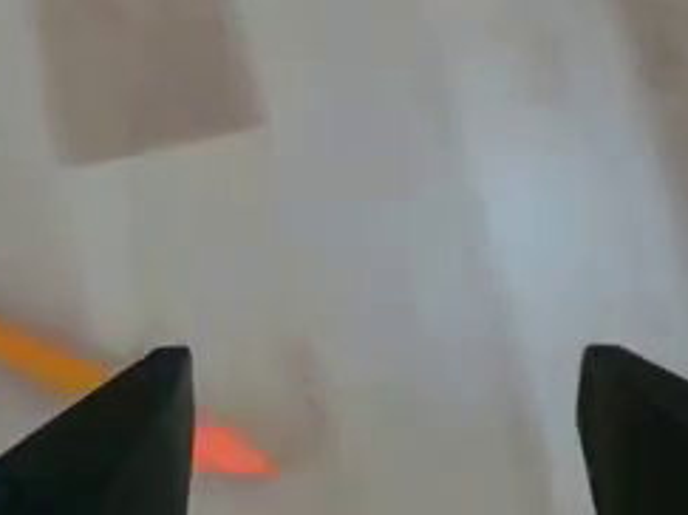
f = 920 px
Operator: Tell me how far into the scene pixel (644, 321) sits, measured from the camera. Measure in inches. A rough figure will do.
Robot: about 8 in
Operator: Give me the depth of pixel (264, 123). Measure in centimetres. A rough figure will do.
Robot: about 20 cm
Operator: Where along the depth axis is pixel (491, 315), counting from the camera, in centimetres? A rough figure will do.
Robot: about 20 cm
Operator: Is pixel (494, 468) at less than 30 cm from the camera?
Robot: yes
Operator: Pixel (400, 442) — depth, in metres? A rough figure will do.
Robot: about 0.20 m
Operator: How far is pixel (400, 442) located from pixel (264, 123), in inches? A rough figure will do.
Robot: about 3 in
